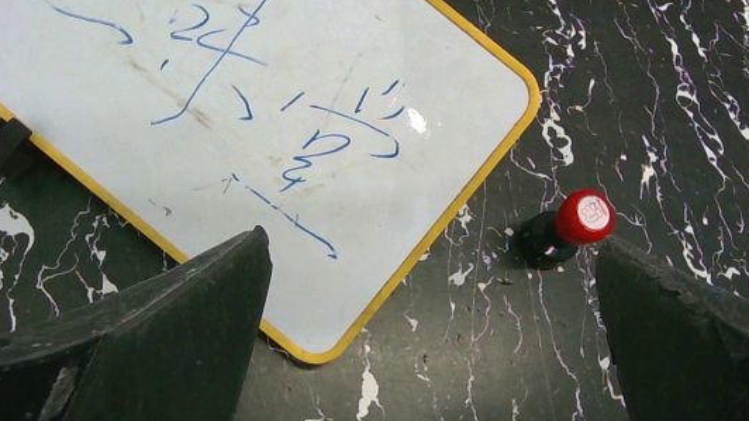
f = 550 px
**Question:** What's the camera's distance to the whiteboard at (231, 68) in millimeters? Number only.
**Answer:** 310

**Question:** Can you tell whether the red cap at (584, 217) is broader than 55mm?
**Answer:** no

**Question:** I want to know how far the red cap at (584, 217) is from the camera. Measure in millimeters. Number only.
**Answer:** 353

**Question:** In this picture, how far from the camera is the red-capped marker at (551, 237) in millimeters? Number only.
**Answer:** 392

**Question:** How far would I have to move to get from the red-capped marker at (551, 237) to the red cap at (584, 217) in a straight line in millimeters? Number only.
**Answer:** 45

